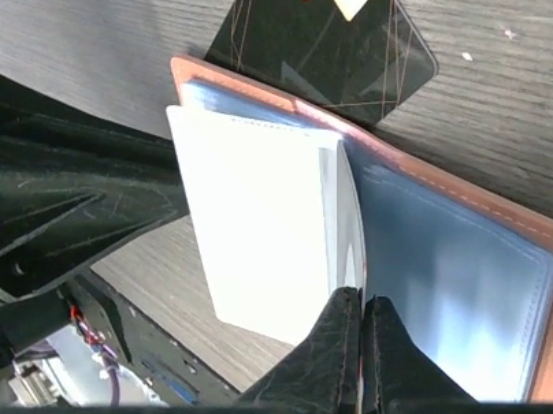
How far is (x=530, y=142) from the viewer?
0.387ft

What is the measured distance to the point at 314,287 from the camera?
18.9 cm

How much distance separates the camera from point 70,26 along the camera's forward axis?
0.28m

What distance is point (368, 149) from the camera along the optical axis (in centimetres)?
15.5

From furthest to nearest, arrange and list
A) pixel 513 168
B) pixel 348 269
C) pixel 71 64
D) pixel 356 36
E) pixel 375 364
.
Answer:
pixel 71 64
pixel 348 269
pixel 356 36
pixel 513 168
pixel 375 364

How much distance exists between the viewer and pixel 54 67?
12.76 inches

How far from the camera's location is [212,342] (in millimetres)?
341

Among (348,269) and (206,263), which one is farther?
(206,263)

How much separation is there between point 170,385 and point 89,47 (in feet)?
0.91

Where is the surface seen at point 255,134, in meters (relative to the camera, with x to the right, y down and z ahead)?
(-0.005, -0.020, 0.169)

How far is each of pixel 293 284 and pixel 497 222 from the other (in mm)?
80

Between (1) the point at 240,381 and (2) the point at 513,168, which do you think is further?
(1) the point at 240,381

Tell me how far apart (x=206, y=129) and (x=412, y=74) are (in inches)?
2.59

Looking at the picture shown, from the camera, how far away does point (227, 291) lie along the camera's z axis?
8.39 inches

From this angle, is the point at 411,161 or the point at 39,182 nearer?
the point at 411,161

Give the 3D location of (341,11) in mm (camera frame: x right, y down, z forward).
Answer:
(16, -47, 145)

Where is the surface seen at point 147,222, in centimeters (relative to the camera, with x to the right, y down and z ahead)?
(-4.8, 0.6, 23.7)

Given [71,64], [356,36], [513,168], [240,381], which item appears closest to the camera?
[513,168]

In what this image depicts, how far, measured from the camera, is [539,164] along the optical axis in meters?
0.12

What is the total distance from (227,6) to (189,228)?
12.9 cm

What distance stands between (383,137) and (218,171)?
0.06 metres

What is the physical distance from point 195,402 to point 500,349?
32.6 centimetres

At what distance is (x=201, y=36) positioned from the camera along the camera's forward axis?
0.20m
